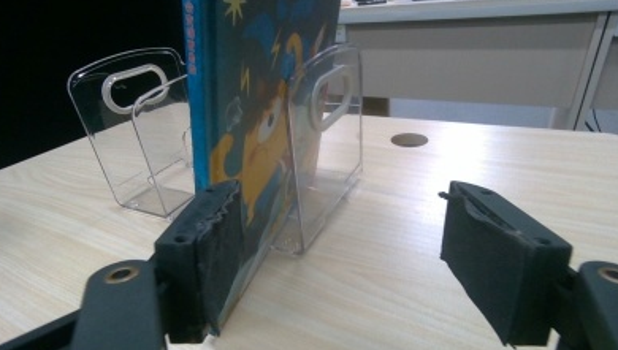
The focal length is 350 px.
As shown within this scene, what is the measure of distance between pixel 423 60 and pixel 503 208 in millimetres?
1576

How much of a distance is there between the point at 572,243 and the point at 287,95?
0.821 feet

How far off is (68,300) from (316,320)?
0.20m

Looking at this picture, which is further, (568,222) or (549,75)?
(549,75)

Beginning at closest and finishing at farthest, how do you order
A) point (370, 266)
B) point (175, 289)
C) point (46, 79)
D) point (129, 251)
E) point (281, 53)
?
point (175, 289) → point (281, 53) → point (370, 266) → point (129, 251) → point (46, 79)

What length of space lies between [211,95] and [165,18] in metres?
1.60

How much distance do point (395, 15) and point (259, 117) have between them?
1.47m

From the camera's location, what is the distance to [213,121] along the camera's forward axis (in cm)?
14.9

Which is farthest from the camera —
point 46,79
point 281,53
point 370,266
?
point 46,79

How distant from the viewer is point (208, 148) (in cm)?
15.2

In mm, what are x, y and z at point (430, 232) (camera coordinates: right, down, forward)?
(105, 49, 297)

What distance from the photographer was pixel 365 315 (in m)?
0.23

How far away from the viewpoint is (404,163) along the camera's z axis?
41.4 centimetres

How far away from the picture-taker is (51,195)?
43.4cm

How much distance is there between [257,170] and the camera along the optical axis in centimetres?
21.4

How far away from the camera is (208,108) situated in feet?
0.47

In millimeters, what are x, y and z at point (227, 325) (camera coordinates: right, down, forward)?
(-55, 102, 233)

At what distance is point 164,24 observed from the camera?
4.886 ft

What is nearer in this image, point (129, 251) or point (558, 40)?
point (129, 251)

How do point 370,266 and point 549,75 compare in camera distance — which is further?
point 549,75

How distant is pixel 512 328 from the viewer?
0.07 m

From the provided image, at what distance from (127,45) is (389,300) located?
4.868ft

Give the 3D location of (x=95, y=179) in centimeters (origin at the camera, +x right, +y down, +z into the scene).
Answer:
(-28.5, 0.6, 46.0)
